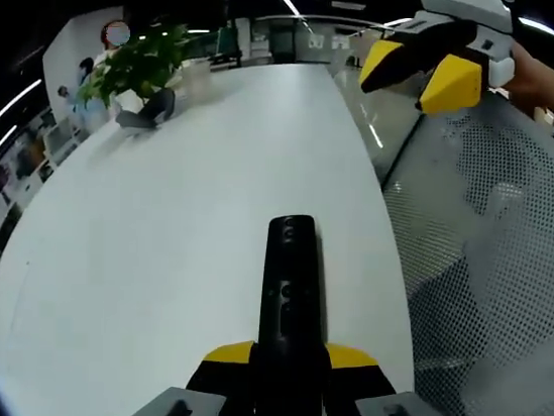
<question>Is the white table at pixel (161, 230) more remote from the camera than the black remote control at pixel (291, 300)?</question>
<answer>Yes.</answer>
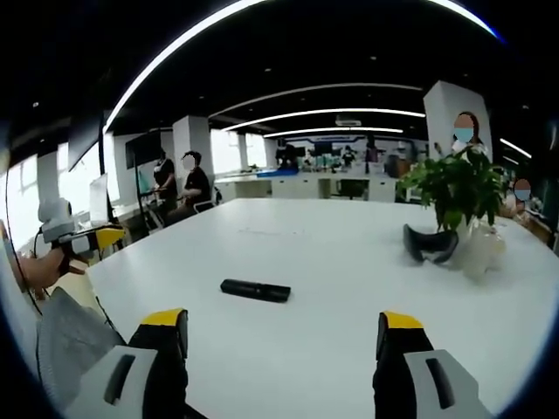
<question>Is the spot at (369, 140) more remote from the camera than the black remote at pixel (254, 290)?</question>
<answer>Yes.</answer>
